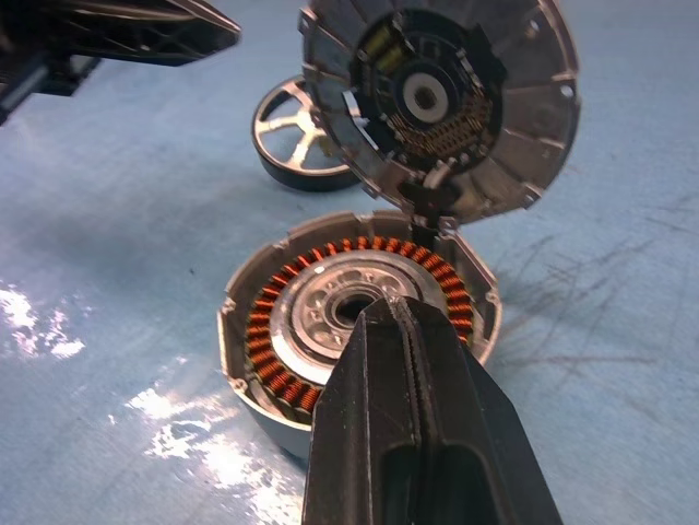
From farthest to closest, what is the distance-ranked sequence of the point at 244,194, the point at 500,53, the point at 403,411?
the point at 244,194, the point at 500,53, the point at 403,411

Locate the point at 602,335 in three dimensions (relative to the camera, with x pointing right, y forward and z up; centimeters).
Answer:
(9.9, 16.3, -2.8)

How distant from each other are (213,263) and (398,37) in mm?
146

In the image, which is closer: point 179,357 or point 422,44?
point 422,44

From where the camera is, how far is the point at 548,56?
0.354 feet

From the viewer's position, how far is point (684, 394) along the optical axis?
0.143 m

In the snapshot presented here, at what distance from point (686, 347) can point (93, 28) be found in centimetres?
25.7

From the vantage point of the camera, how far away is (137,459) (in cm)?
15.9

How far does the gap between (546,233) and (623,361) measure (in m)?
0.070

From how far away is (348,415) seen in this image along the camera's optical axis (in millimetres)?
65

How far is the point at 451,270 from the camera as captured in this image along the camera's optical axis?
0.163m

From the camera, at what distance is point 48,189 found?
1.017ft

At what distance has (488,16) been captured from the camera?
0.368ft

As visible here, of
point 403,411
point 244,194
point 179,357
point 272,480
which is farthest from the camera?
point 244,194

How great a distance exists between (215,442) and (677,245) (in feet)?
0.685

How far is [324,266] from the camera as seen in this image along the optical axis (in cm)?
17.4

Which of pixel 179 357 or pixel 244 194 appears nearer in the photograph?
pixel 179 357

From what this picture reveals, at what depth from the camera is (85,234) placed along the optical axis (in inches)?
10.39

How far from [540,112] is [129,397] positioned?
7.20 inches

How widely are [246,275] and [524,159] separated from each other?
0.355 ft

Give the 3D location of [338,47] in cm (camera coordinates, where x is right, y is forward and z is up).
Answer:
(-0.1, 14.4, 7.2)

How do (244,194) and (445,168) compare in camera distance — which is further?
(244,194)

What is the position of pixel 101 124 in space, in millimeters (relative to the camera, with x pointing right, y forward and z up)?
(-210, 376, 121)
